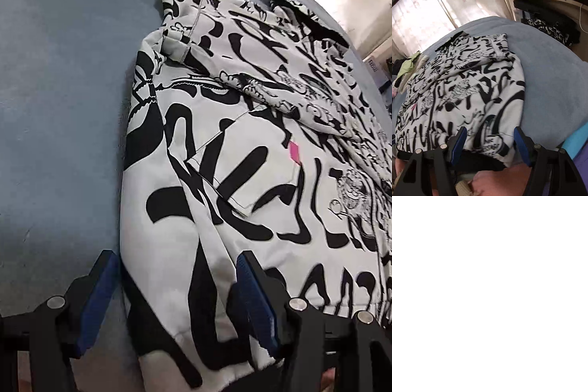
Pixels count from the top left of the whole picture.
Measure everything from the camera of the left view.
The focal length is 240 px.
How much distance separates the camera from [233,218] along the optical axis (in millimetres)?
168

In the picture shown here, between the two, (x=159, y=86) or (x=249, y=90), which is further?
(x=249, y=90)

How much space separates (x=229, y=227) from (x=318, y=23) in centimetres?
60.2

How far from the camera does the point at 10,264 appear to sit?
103 millimetres

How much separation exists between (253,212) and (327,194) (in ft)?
0.387

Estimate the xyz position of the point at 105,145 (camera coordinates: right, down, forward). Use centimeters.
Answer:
(-6.0, -3.3, 15.2)

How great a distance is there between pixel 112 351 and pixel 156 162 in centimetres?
10.8

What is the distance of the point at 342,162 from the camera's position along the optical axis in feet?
0.969

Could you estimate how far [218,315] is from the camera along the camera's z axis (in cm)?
11.5

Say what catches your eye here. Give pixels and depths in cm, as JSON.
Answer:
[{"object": "jacket", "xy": [254, 162], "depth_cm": 19.8}]

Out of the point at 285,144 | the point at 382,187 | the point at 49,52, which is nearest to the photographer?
the point at 49,52

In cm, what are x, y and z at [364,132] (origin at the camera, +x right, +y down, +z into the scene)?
(37.3, -13.5, 43.0)

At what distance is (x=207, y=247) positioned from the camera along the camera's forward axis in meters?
0.126

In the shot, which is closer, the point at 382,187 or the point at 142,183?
the point at 142,183

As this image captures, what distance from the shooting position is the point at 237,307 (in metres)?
0.120

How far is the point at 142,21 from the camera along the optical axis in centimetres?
21.0

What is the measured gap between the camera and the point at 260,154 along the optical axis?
0.205 m

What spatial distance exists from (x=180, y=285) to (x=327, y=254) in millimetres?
160
